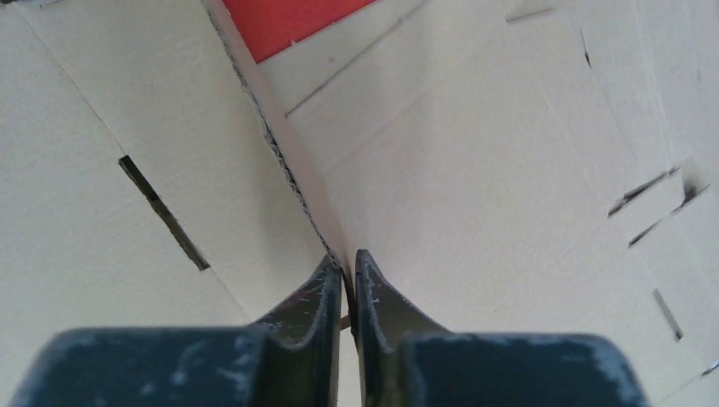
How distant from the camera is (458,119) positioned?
0.601 feet

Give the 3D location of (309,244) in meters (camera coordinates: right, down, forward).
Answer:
(-0.025, 0.019, 0.181)

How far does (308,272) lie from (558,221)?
14.6 centimetres

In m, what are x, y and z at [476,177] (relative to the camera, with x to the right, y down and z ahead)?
(0.061, -0.015, 0.193)

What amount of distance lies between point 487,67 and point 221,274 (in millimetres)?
163

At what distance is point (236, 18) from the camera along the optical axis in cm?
15.3

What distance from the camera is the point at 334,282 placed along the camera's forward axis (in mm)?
106

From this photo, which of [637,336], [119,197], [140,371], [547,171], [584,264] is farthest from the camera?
[637,336]

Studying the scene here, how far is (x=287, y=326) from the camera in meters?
0.07

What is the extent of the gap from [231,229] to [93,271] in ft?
0.22

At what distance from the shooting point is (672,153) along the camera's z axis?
0.714 ft

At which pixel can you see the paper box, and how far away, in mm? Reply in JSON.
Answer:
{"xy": [128, 127], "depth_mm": 151}

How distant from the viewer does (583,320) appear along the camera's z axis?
9.24 inches

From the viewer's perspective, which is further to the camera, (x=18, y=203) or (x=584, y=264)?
(x=584, y=264)

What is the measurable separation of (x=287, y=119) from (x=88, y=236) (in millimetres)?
104

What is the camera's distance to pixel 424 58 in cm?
17.1

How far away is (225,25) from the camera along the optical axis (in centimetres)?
15.2

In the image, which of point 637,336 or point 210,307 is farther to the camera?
point 637,336
